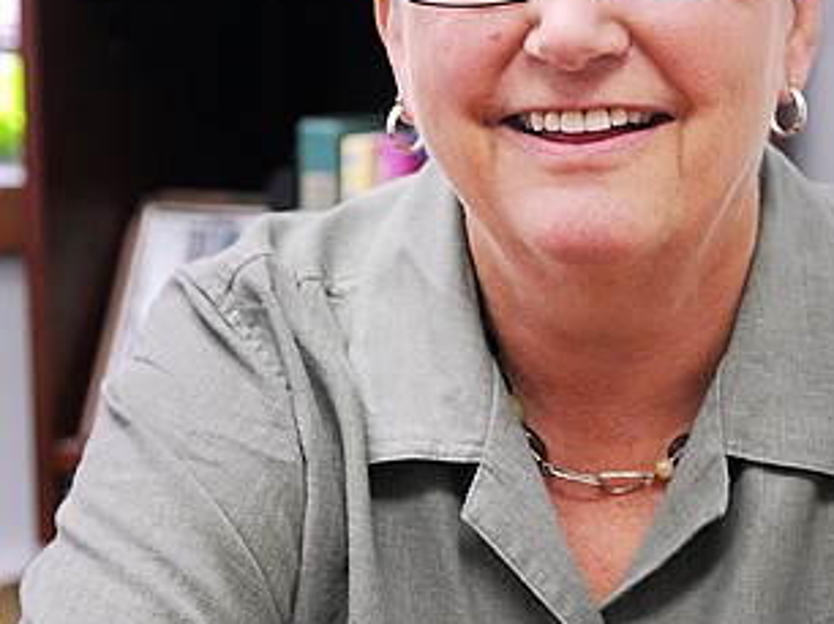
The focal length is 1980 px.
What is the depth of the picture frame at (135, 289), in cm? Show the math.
Edge pixels: (263, 202), (77, 435)
Actual size ≈ 38.6 cm
Size in pixels = √((263 - 77)² + (435 - 202)²) = 298 px
Distance from the camera = focal length · actual size / size in pixels = 1980 · 38.6 / 298 = 256.5 cm
